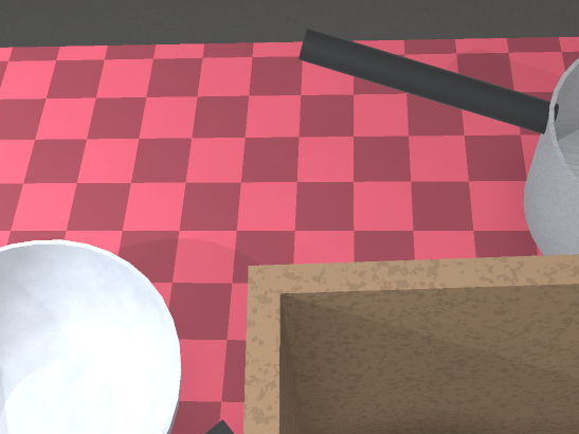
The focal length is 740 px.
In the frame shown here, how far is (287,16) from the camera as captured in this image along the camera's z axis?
6.017ft

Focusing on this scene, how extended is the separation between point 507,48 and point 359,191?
194 mm

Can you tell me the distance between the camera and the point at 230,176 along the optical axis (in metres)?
0.589

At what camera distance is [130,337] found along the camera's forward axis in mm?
500

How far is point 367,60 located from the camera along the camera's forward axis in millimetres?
487

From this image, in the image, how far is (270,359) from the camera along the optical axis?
0.274 meters

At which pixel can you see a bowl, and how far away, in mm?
[17,390], 503 mm

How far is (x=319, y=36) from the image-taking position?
0.490 m

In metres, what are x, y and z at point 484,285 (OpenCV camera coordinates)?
(0.075, 0.026, 0.284)

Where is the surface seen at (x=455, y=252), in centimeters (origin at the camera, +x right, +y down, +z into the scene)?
(12.1, 2.6, 53.9)

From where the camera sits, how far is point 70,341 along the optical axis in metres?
0.515

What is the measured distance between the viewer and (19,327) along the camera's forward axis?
511 mm
